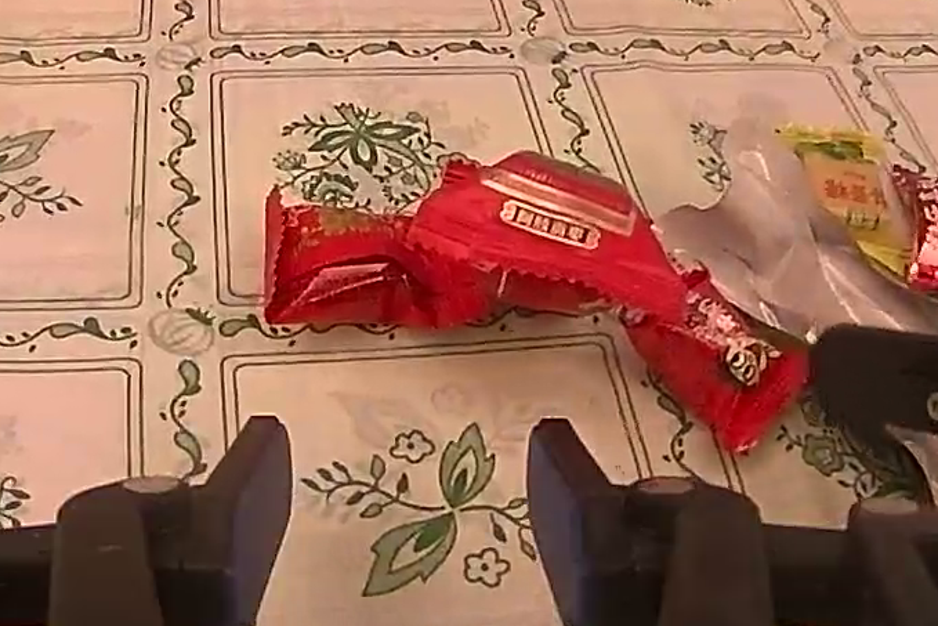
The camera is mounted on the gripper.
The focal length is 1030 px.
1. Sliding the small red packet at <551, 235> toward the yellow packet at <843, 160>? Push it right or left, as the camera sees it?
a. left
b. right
b.
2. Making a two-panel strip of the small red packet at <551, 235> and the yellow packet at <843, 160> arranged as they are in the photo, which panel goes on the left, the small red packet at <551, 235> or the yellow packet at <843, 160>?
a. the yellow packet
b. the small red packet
b.
